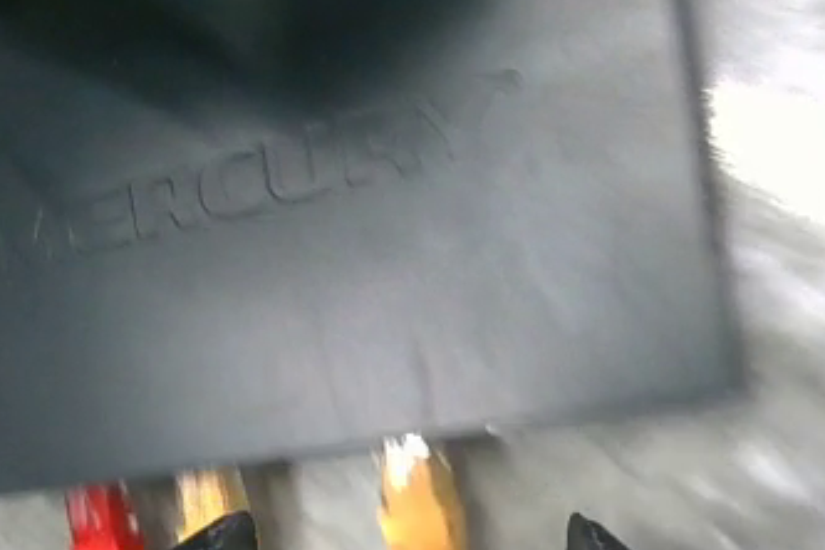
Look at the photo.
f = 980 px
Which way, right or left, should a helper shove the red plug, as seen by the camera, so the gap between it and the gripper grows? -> Left
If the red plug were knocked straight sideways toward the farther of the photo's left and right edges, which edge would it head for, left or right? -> Right
